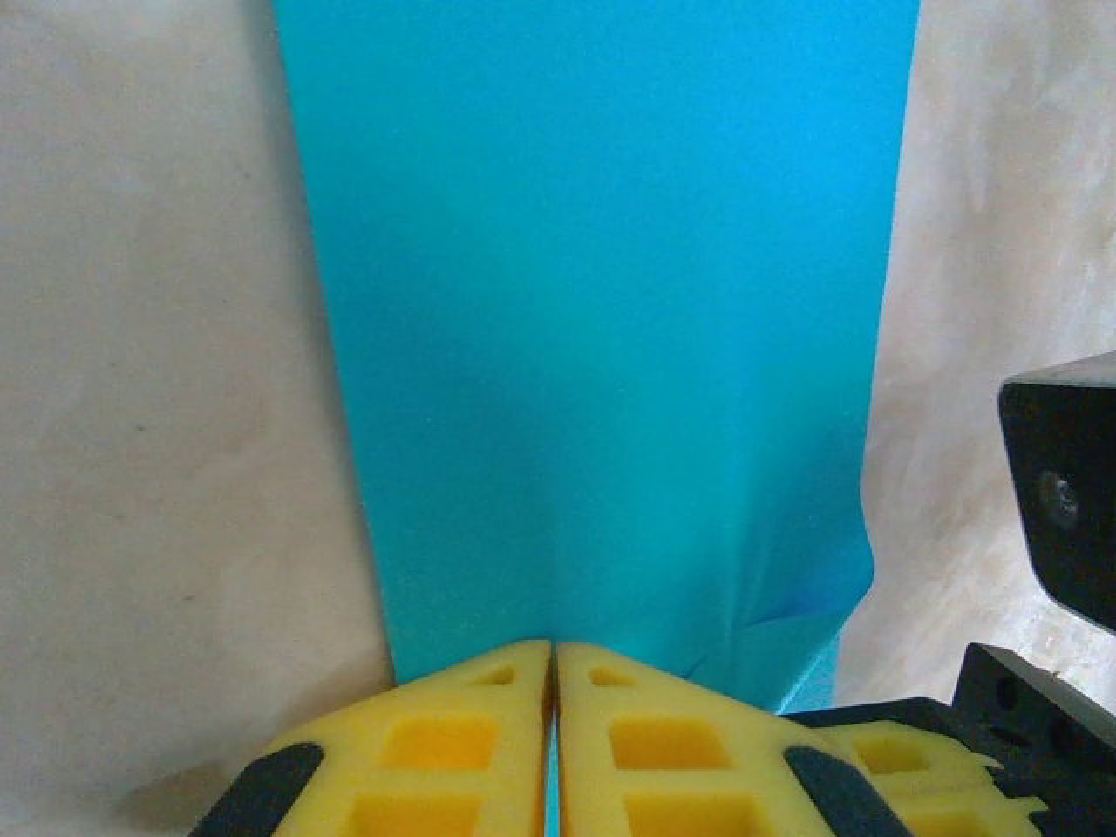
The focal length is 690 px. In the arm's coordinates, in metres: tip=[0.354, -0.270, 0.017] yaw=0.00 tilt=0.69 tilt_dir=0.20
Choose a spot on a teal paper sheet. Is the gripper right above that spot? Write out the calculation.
Teal paper sheet: pixel (602, 217)
Where the gripper would land: (546, 669)
Offset right in the image ≈ 0.006 m
Offset up in the image ≈ 0.060 m
Image right, in the arm's axes = (cos(yaw), sin(yaw)) = (cos(0.00), sin(0.00)) = (1.000, 0.000)
Image up, in the arm's axes = (-sin(yaw), cos(yaw)) = (0.000, 1.000)
Move = offset right × image right + offset up × image up = 0.006 × (1.000, 0.000) + 0.060 × (0.000, 1.000) = (0.006, 0.060) m
Target = tip + move = (0.354, -0.270) + (0.006, 0.060) = (0.360, -0.210) m
Distance to move = √(0.006² + 0.060²) = 0.060 m
Lined up (within 0.02 m)? 0.060 ≥ 0.02, so no
